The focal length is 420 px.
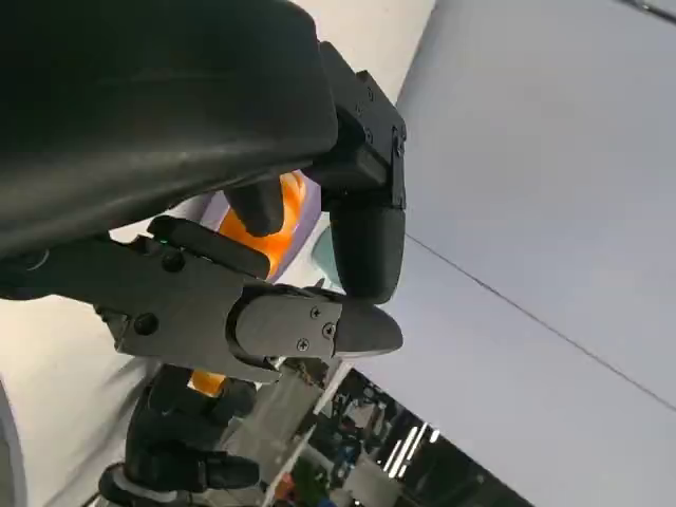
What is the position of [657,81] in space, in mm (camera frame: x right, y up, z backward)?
(333, 185, -437)

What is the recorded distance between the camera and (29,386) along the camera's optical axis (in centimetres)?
25.8

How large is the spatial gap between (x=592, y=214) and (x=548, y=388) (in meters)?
0.313

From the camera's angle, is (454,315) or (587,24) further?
(454,315)

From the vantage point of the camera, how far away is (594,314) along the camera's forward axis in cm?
58.7

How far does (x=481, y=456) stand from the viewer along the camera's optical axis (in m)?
0.844

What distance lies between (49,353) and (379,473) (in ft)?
11.435

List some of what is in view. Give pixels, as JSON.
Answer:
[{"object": "bread", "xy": [286, 212]}]

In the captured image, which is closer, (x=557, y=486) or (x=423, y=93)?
(x=423, y=93)

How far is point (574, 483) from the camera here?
0.738 meters

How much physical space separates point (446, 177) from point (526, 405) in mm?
426

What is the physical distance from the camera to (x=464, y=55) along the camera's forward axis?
53.4 centimetres

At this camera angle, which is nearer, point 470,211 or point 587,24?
point 587,24

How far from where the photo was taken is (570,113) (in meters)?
0.495

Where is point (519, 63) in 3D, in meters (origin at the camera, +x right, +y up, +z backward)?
(0.214, 0.234, -0.503)

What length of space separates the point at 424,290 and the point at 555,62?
0.404 m

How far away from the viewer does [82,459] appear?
0.370 metres

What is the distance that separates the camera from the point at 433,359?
80.2 cm
